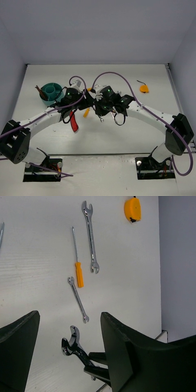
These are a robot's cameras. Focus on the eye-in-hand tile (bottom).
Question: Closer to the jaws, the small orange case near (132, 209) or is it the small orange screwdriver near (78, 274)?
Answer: small orange screwdriver

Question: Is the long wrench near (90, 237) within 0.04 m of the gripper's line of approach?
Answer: no

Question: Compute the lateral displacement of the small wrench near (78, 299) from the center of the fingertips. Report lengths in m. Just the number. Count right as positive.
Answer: +0.010

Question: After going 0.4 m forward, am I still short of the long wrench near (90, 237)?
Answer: no

